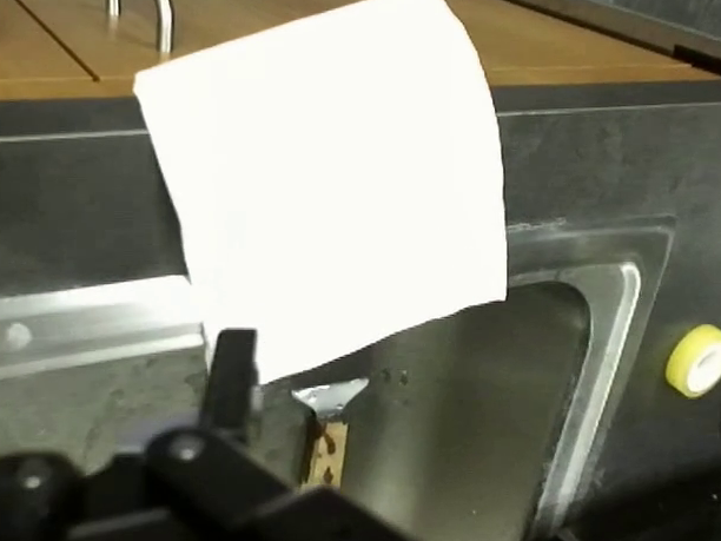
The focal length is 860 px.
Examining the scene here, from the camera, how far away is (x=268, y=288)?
34.2 cm

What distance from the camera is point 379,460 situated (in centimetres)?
61.5

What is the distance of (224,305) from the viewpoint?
332mm

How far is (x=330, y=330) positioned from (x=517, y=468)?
0.26 metres

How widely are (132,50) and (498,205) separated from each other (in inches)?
9.38

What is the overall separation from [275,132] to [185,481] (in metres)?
0.23

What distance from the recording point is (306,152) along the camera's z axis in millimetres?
329

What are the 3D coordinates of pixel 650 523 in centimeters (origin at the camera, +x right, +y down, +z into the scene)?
(21.4, 18.7, 64.2)

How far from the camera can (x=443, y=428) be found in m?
0.61

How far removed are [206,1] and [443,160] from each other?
0.36 meters

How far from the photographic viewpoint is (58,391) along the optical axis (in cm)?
47.6

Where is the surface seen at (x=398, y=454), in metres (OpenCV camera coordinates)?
(0.027, 0.132, 0.621)

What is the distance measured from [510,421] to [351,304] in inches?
9.44

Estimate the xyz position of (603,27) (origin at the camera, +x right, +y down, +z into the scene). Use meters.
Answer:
(0.211, -0.211, 0.756)

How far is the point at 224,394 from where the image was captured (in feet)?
0.43

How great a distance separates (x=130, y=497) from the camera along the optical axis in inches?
4.41

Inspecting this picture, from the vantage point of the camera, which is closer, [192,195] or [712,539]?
[192,195]

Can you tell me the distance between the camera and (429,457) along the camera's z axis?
62.7 cm

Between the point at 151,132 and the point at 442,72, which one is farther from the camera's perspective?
the point at 442,72

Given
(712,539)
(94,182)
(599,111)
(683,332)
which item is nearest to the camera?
(94,182)

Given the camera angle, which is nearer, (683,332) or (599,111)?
(599,111)

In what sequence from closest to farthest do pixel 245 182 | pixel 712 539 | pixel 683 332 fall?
1. pixel 245 182
2. pixel 683 332
3. pixel 712 539

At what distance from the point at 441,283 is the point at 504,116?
8.0cm
